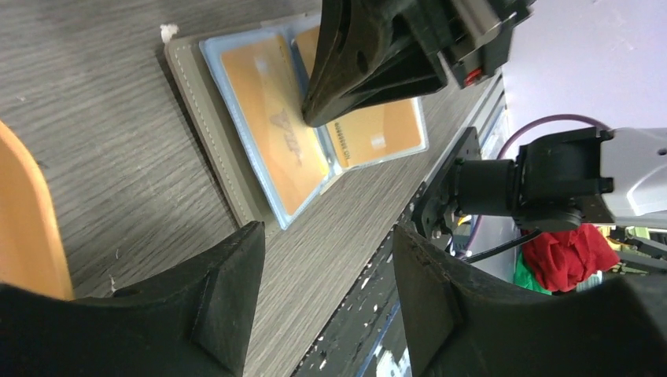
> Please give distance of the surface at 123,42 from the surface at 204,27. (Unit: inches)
~1.5 in.
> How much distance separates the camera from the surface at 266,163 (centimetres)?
~16.9 cm.
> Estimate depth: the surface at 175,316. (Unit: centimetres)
~6.3 cm.
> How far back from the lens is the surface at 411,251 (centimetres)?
~10.8 cm.
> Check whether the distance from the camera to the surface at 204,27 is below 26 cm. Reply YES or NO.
YES.
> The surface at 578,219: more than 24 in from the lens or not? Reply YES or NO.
NO.
